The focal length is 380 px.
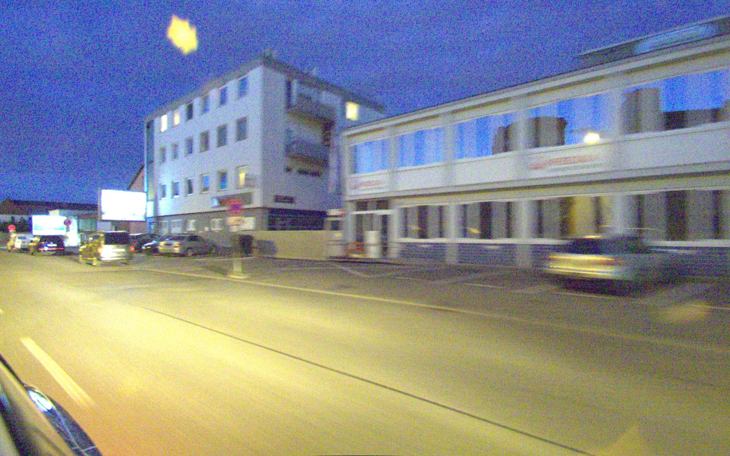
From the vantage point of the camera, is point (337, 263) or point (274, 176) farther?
point (274, 176)

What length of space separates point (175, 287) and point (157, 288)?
46cm

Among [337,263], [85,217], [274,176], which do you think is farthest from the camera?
[85,217]

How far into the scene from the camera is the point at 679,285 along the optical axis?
9974 mm

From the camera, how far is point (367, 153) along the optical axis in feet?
65.2

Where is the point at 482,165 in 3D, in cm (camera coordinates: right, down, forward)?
(492, -239, 1519)

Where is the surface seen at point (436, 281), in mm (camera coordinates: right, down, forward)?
(2407, 1661, 11832)

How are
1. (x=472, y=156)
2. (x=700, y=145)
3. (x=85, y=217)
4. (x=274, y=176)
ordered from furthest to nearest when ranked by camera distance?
(x=85, y=217) → (x=274, y=176) → (x=472, y=156) → (x=700, y=145)

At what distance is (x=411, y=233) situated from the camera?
17721 mm

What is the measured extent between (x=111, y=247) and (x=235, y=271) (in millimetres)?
8617

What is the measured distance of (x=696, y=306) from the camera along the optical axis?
25.3 feet

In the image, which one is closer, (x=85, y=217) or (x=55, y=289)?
(x=55, y=289)

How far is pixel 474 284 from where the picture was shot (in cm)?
1104

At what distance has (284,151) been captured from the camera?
1050 inches

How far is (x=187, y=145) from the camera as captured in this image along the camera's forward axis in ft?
108

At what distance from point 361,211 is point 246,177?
9.63m

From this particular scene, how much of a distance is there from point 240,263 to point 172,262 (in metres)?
4.20

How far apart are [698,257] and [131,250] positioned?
24364mm

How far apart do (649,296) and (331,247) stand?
14.7 meters

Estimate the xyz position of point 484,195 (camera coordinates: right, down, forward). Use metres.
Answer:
(5.10, -1.23, 15.41)

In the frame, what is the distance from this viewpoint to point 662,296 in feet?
28.7

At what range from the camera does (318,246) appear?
70.5ft
